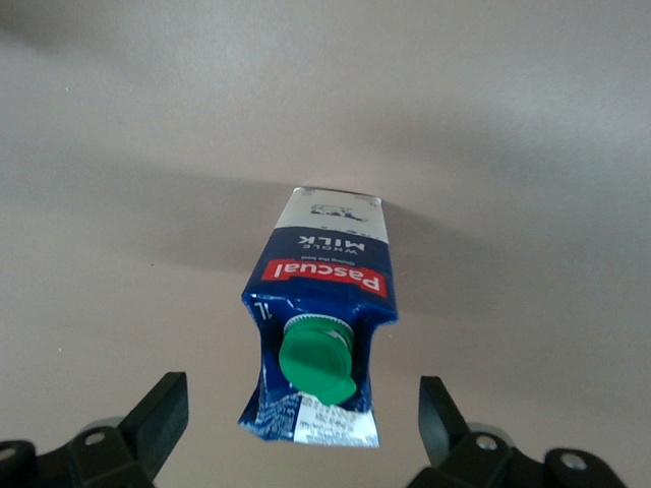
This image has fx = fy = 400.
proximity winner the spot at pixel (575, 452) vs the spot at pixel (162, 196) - The spot at pixel (575, 452).
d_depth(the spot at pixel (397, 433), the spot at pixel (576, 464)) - 35.3 centimetres.
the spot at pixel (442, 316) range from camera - 38.5 centimetres.
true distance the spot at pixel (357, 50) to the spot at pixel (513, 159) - 15.4 centimetres.
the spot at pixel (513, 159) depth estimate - 32.5 centimetres.
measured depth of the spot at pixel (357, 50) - 29.9 centimetres.
